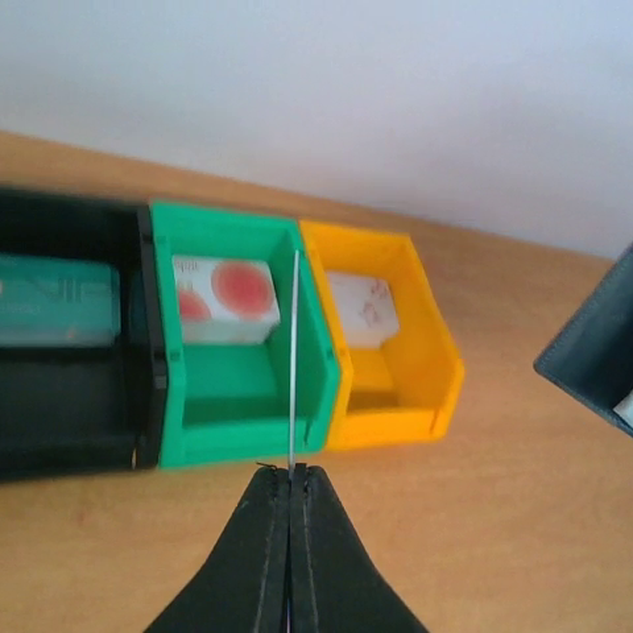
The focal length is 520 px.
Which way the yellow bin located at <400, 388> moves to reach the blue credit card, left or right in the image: left.
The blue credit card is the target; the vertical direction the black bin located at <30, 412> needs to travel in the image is up.
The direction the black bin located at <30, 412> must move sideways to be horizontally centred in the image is right.
